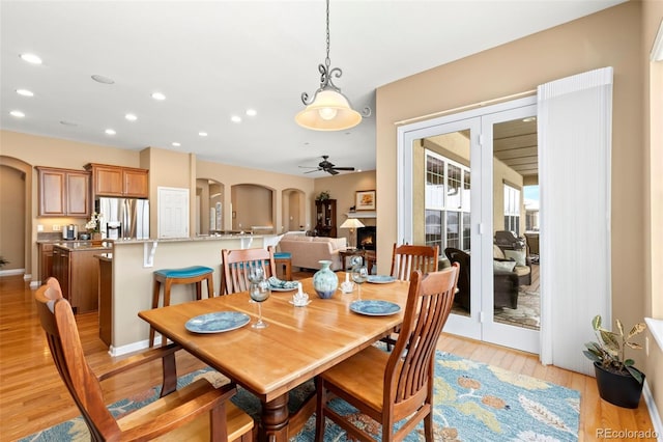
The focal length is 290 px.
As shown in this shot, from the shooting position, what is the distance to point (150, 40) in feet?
8.80

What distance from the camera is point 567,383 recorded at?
7.20ft

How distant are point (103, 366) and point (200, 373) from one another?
90 cm

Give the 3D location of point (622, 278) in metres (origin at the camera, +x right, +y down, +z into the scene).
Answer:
(2.18, 0.43, 2.20)

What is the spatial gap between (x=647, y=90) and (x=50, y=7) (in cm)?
433

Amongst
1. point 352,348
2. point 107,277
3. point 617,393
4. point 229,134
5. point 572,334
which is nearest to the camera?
point 352,348

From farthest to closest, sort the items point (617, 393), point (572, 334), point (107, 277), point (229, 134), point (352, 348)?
point (229, 134)
point (107, 277)
point (572, 334)
point (617, 393)
point (352, 348)

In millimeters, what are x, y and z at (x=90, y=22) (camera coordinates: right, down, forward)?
(-1996, -1644, 2432)

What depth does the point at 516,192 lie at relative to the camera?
279 cm

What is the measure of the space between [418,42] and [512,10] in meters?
0.74

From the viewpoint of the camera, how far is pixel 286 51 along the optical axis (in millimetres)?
2854

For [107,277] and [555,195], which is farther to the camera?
[107,277]

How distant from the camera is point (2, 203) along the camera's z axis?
6.65 meters

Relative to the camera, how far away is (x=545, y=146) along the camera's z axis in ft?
8.20

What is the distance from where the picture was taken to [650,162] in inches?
74.6

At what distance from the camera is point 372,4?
2.23m

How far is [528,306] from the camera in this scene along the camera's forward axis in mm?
2734

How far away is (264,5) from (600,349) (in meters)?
3.48

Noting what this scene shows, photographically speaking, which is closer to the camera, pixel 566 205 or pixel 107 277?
pixel 566 205

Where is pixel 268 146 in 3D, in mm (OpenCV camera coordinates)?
(-1398, -1652, 6543)

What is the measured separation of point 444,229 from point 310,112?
6.85 feet

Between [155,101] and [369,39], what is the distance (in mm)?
3092

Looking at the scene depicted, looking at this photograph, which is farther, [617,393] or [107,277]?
[107,277]
